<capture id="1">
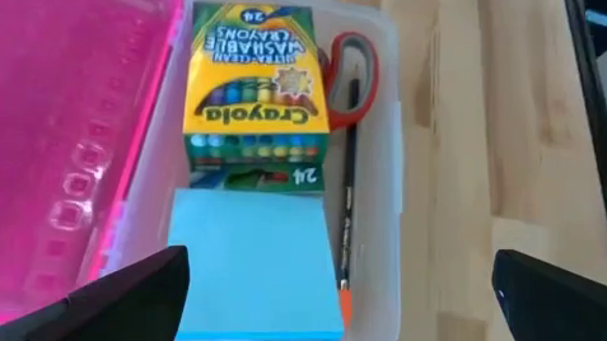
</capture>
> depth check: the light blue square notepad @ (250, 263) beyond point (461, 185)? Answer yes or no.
No
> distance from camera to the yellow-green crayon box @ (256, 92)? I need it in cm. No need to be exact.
About 21 centimetres
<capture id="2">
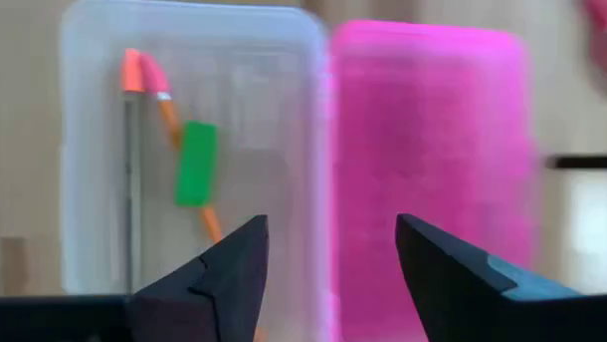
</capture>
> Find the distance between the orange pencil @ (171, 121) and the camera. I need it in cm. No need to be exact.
About 20 centimetres
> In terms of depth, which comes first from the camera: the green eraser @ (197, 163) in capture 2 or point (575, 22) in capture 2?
The green eraser @ (197, 163) in capture 2
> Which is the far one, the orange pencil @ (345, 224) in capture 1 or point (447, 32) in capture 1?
Point (447, 32) in capture 1
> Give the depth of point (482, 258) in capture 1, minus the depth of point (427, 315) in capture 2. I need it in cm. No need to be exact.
16 centimetres
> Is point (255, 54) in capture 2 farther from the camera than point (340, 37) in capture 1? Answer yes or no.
No
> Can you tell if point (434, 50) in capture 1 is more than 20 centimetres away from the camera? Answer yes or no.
Yes
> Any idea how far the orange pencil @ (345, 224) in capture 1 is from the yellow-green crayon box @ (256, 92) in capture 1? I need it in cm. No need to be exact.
About 9 centimetres
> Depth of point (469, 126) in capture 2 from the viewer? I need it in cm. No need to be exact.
About 24 centimetres
